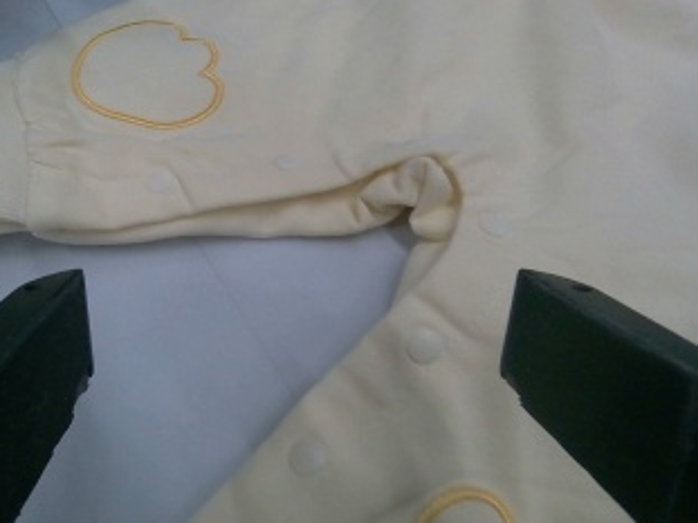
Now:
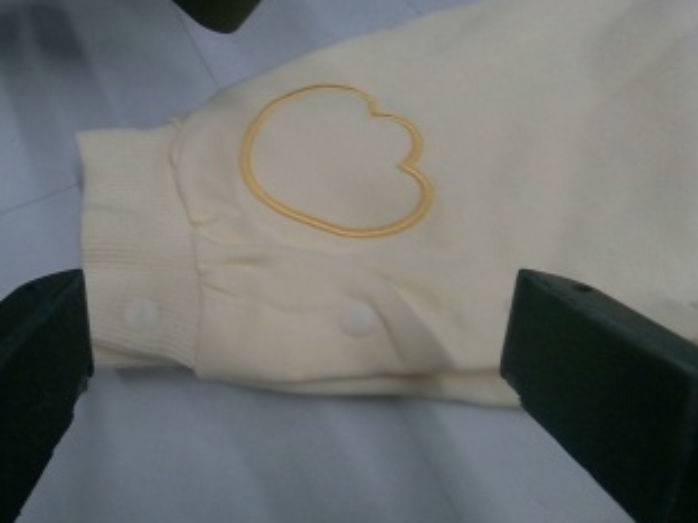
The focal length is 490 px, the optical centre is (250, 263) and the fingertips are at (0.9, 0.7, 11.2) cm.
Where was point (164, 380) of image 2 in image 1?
[10, 248]
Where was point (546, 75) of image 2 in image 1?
[320, 1]
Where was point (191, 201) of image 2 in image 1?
[26, 107]
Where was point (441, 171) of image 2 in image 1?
[232, 74]
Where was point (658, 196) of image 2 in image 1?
[390, 76]
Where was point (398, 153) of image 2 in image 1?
[199, 64]
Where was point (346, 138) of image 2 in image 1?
[159, 57]
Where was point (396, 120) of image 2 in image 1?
[200, 41]
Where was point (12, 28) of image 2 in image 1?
out of view
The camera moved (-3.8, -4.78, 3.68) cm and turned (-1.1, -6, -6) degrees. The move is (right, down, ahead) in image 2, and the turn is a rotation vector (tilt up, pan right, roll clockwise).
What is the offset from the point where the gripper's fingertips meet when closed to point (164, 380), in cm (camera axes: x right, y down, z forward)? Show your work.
Same point in image 1: (10, 248)
Lens distortion: small
Corrected for the turn = (10, 248) rotated by (1.1, 6, 6) degrees = (74, 218)
Shift in y = 218 − 380 = -162 px
Pixels from centre = 218 − 263 = -45 px
Depth = (focal length × move down − pixels from centre × move ahead) ÷ shift = (490 × (-4.78) − (-45) × 3.68) ÷ (-162) = (-2342.2 − (-165.6)) ÷ (-162) = -2176.6 ÷ (-162) = 13.4 cm
Right of the camera = (x − centre x) × depth ÷ focal length = (164 − 250) × 13.4 ÷ 490 = -2.4 cm
Down from the camera = (y − centre y) × depth ÷ focal length = (380 − 263) × 13.4 ÷ 490 = 3.2 cm
Offset = (right, down, depth) − fingertips = (-2.4, 3.2, 13.4) − (0.9, 0.7, 11.2) = (-3.3, 2.5, 2.2) cm
Between the fingers? no
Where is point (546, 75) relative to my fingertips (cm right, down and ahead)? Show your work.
Same point in image 1: (320, 1)
Lens distortion: small
Corrected for the turn = (320, 1) rotated by (1.1, 6, 6) degrees = (403, -6)
Shift in x = 403 − 546 = -143 px
Pixels from centre = 403 − 250 = 153 px
Depth = (focal length × move right − pixels from centre × move ahead) ÷ shift = (490 × (-3.8) − 153 × 3.68) ÷ (-143) = (-1862 − 563.04) ÷ (-143) = -2425.04 ÷ (-143) = 17.0 cm
Right of the camera = (x − centre x) × depth ÷ focal length = (546 − 250) × 17.0 ÷ 490 = 10.3 cm
Down from the camera = (y − centre y) × depth ÷ focal length = (75 − 263) × 17.0 ÷ 490 = -6.5 cm
Offset = (right, down, depth) − fingertips = (10.3, -6.5, 17.0) − (0.9, 0.7, 11.2) = (9.4, -7.2, 5.8) cm
Between the fingers? no
